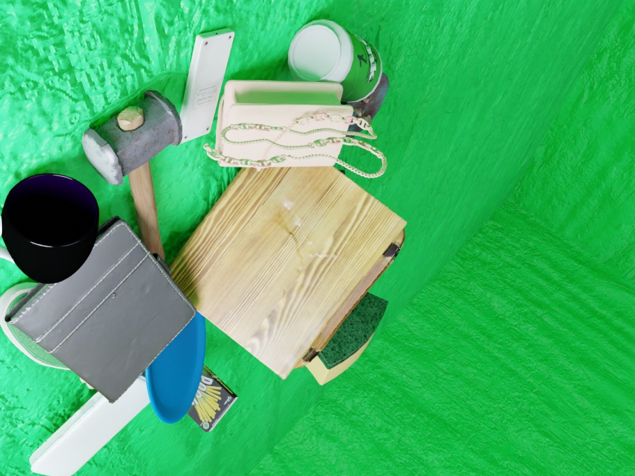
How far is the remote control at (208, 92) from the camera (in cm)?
72.2
